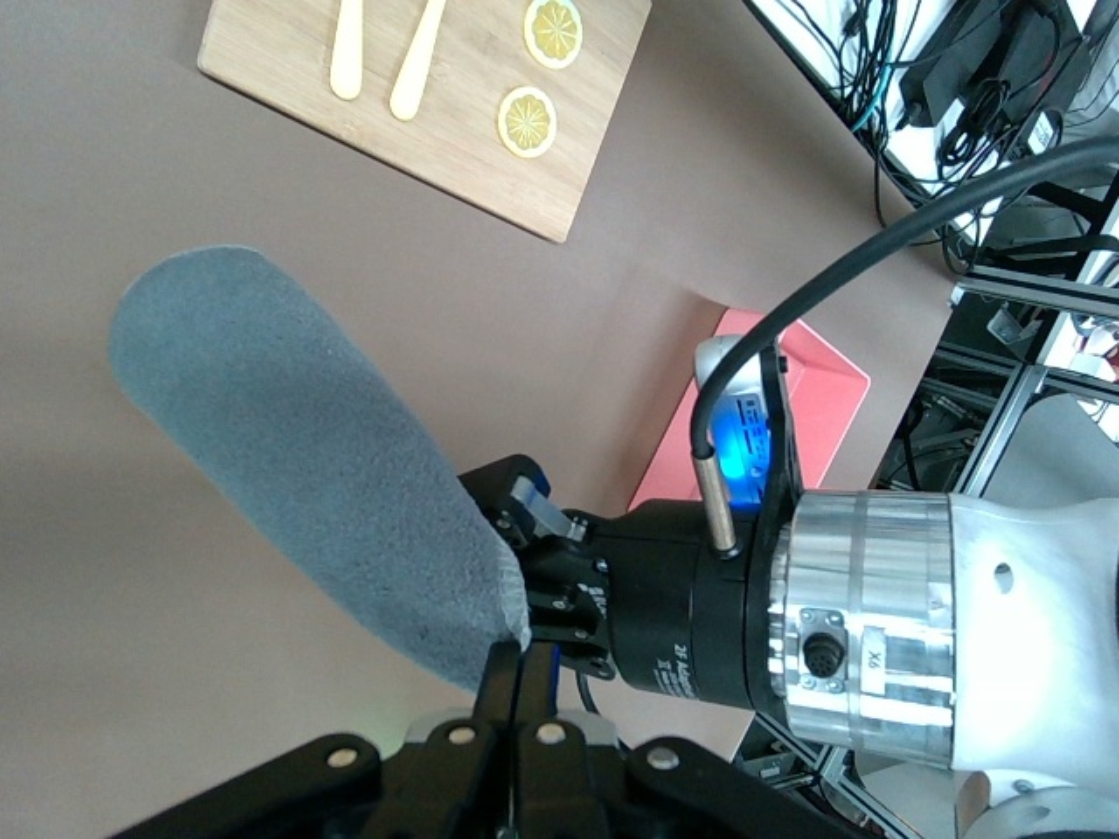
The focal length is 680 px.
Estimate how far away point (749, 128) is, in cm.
78.9
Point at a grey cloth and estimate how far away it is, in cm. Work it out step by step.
Location: (250, 376)
Opposite edges: (147, 272), (503, 638)
Apparent span = sqrt((503 - 147)**2 + (638 - 272)**2) = 511 px
Physical span ~ 12.6 cm
Distance = focal length * physical span / apparent span = 680 * 12.6 / 511 = 16.8 cm
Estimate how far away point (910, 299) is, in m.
1.144
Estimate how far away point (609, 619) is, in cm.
26.5
